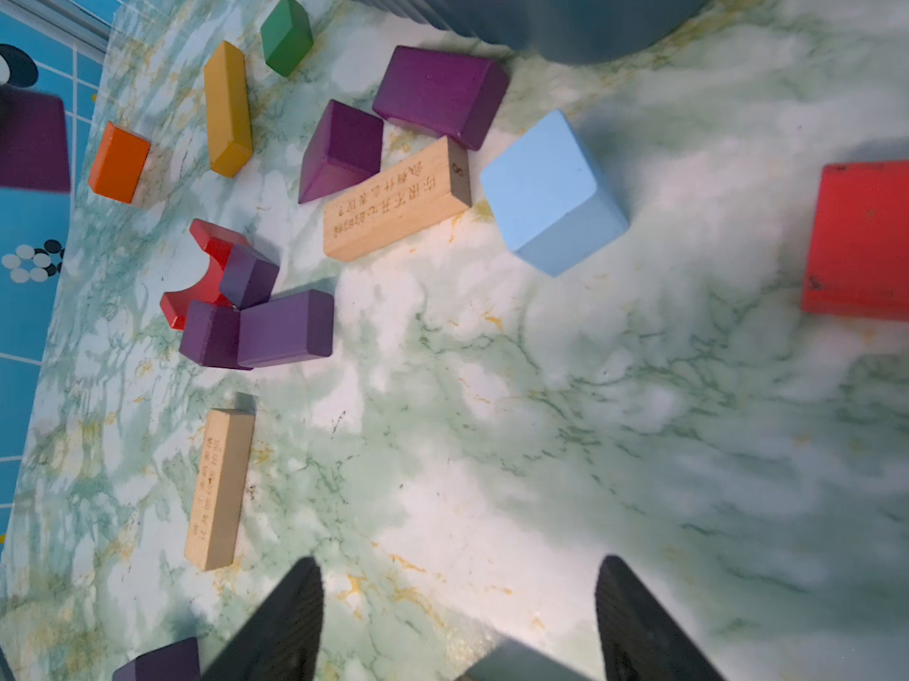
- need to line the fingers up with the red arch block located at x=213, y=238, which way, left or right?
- Left, no doubt.
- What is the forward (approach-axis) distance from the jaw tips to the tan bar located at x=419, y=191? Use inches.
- About 4.6in, forward only.
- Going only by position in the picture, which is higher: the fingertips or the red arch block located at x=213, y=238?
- In the picture, the red arch block located at x=213, y=238 appears higher than the fingertips.
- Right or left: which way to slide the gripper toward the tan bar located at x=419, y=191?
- Left, that's it.
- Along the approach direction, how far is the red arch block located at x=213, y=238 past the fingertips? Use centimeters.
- It's 17.8cm.
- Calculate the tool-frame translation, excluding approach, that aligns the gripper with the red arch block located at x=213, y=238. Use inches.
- You'd move 5.2in left and 0.8in up.
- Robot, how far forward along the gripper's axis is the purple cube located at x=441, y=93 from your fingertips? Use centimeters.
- Looks like 13.3cm.
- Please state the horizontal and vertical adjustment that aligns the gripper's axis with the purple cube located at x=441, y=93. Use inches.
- Go 0.1in left and 3.5in up.
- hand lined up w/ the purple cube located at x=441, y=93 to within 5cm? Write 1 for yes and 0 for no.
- 0
